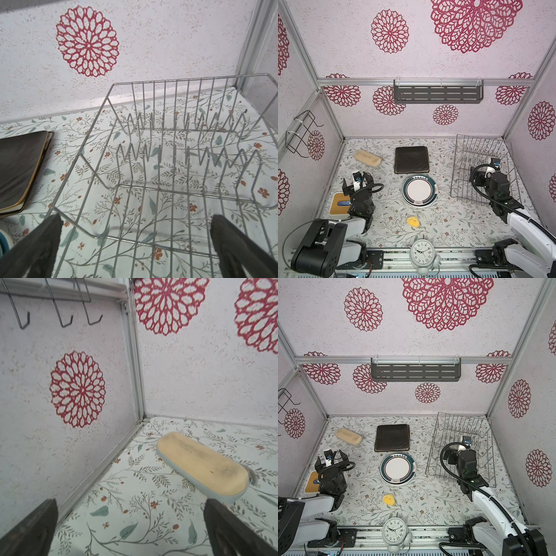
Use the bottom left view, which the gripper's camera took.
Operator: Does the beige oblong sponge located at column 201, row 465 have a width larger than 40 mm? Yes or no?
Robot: yes
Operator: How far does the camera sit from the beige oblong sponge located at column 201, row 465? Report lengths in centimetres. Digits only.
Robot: 27.9
